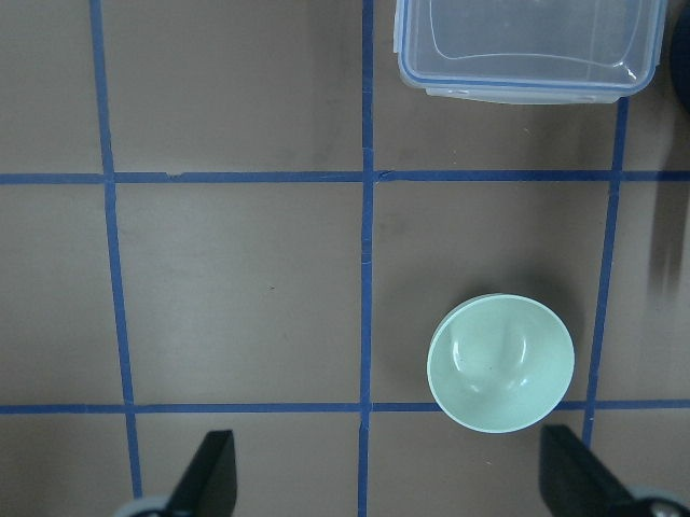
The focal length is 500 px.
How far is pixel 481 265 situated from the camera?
1.612 feet

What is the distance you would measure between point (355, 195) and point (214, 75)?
0.167 m

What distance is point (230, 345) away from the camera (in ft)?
1.651

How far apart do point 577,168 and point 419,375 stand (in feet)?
0.831

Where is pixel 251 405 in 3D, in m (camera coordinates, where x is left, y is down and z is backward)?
(0.098, 0.150, -0.518)

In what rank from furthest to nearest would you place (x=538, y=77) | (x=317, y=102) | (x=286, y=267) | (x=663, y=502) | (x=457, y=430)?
1. (x=457, y=430)
2. (x=286, y=267)
3. (x=317, y=102)
4. (x=538, y=77)
5. (x=663, y=502)

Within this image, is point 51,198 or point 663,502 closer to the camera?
point 663,502

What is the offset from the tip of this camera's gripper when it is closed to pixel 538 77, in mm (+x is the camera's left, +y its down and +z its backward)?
(-136, -199, -226)

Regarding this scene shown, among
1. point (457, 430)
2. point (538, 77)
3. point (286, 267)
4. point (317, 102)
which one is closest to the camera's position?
point (538, 77)

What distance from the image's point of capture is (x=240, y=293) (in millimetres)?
492

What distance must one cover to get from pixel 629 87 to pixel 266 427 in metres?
0.452

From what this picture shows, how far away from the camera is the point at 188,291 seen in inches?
19.32

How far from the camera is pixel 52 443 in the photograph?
1.716 ft

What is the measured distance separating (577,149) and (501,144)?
7.2 cm

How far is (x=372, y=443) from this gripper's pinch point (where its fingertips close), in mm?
393

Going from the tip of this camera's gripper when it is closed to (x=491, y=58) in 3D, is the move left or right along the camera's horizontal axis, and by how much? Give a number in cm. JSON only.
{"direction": "right", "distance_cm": 9.8}

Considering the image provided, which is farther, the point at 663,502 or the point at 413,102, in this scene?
the point at 413,102

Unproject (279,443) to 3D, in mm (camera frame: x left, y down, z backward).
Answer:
(70, 193, -527)

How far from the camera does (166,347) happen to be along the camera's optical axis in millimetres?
503

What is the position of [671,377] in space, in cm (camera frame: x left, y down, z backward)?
(-33.8, 12.2, -51.9)

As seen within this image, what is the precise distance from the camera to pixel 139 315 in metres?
0.495

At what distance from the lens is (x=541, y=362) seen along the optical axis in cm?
48.3

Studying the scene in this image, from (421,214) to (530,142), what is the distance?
0.121 m

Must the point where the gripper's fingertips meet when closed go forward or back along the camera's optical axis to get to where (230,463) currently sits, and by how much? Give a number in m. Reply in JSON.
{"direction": "back", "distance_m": 0.019}

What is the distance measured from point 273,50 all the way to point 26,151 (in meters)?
0.247

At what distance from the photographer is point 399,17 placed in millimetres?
374

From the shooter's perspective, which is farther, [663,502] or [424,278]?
[424,278]
